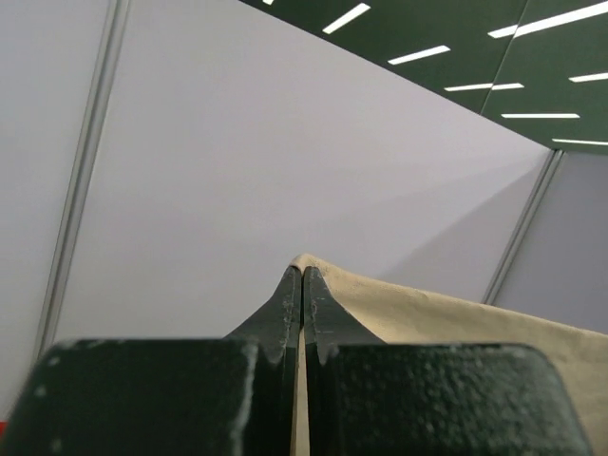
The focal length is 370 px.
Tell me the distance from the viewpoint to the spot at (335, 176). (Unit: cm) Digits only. 95.2
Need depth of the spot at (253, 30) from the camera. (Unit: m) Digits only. 0.797
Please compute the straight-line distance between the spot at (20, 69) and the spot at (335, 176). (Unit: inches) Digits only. 26.3
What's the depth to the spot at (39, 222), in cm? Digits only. 73.8
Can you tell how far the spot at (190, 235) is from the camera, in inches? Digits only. 35.2
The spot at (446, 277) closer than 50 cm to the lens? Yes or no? no
